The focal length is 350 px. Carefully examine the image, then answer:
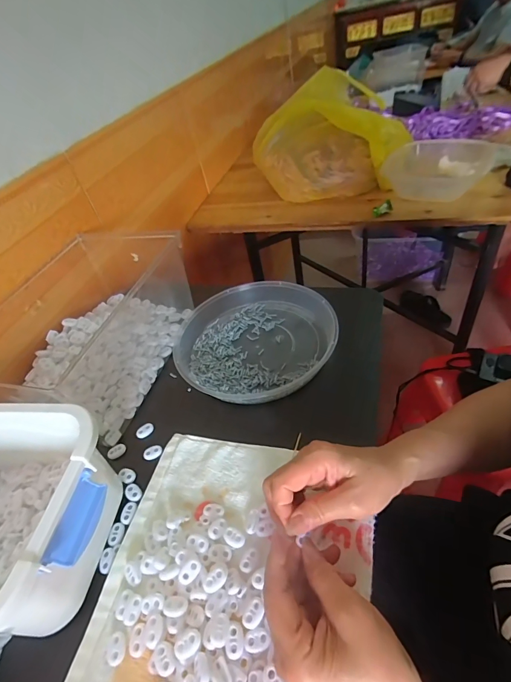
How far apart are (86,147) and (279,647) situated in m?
0.724

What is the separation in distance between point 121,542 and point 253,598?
0.152m

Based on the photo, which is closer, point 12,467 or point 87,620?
point 87,620

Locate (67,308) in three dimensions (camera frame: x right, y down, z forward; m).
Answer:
(-0.346, -0.061, 0.649)

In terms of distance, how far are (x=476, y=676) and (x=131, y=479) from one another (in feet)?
1.606

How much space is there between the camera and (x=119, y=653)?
29.8 centimetres

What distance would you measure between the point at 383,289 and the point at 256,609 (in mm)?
1464

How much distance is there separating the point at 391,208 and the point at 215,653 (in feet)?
2.673

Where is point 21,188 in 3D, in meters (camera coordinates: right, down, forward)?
(-0.338, -0.220, 0.508)

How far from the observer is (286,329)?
554 mm

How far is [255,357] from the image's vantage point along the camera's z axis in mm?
518

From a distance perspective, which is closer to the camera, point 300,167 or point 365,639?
point 365,639

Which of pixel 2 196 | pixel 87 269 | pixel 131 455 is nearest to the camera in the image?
pixel 131 455

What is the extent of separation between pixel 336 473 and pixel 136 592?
0.218 meters

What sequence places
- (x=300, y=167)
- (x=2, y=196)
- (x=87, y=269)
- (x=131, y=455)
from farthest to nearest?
(x=300, y=167) > (x=87, y=269) > (x=2, y=196) > (x=131, y=455)

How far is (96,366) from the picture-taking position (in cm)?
51.3

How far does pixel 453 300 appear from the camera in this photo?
1.594 m

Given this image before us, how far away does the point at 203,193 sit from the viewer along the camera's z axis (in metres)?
1.038

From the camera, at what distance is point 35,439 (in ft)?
1.292

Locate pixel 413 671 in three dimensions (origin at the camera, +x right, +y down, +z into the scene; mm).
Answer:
(105, 219, 233)

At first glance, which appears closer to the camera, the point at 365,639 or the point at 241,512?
the point at 365,639

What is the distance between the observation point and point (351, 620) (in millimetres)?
235

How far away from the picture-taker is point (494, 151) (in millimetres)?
868
